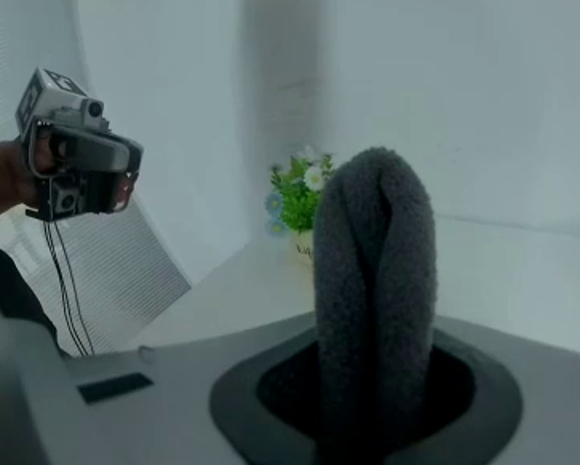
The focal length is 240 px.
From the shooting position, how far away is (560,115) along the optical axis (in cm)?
16.3

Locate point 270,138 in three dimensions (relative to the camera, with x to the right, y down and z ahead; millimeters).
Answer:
(-62, -255, 651)

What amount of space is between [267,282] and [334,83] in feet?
1.319

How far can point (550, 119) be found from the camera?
176 millimetres

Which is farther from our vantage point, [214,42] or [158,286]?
[158,286]

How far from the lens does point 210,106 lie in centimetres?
79.2

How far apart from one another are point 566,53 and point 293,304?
0.542 meters

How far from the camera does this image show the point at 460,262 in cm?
30.7

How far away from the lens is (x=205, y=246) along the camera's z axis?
1520mm

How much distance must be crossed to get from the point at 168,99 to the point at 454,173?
3.898 ft

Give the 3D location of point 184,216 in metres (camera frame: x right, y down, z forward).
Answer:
(-0.622, -0.081, 1.465)

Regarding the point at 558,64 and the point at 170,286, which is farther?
the point at 170,286

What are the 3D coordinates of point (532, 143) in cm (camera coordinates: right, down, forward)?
(34.1, -12.1, 21.3)

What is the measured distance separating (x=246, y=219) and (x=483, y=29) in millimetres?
986

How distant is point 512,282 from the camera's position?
23.8cm

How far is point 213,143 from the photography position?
909mm

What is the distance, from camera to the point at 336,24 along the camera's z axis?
1.121 feet

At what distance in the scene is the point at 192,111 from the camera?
90.1 cm

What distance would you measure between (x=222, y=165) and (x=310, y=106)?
539 millimetres

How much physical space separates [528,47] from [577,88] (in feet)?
0.300

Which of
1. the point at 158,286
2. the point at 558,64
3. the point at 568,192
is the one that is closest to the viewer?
the point at 558,64

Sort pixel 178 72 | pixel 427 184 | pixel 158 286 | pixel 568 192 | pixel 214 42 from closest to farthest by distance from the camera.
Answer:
pixel 568 192 < pixel 427 184 < pixel 214 42 < pixel 178 72 < pixel 158 286

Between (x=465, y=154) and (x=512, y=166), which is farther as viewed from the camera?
(x=465, y=154)
